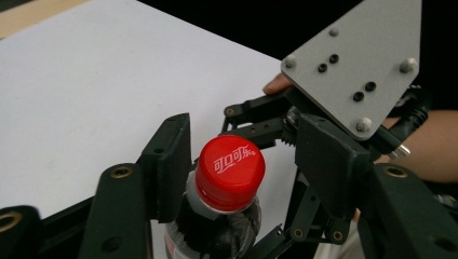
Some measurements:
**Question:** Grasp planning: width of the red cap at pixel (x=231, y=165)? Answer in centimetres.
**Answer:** 3.0 cm.

